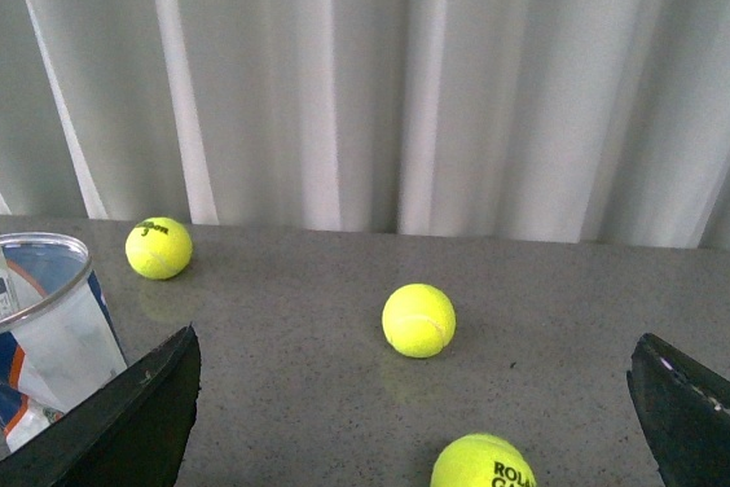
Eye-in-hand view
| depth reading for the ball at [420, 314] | 0.45 m |
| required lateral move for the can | left |
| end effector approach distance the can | 0.10 m |
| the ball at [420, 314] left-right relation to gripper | right |
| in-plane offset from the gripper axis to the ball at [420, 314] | right: 0.04 m, then down: 0.22 m |
